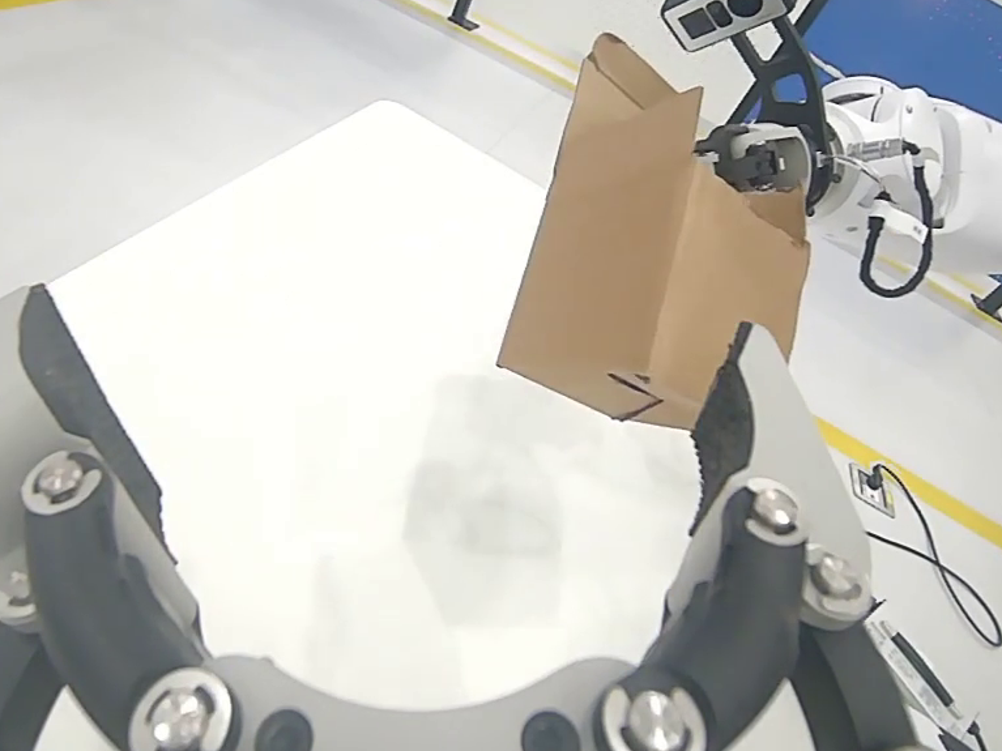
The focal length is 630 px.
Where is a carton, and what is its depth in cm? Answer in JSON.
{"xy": [659, 256], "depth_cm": 21.3}
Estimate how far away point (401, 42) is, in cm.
270.9
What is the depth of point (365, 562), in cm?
35.4
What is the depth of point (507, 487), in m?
0.432
